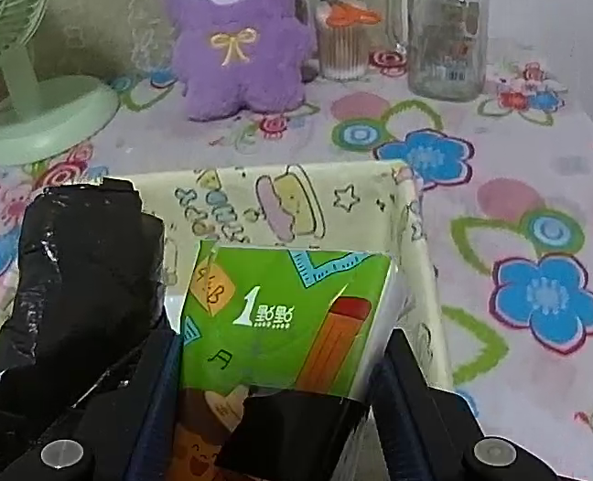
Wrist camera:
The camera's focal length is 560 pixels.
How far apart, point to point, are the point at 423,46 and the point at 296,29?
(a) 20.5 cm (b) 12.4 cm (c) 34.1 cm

b

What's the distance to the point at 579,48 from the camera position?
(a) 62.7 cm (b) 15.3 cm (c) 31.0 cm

a

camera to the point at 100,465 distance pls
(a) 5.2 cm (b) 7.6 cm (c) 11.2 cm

b

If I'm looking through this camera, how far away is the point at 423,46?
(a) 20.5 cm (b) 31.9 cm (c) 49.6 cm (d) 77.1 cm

c

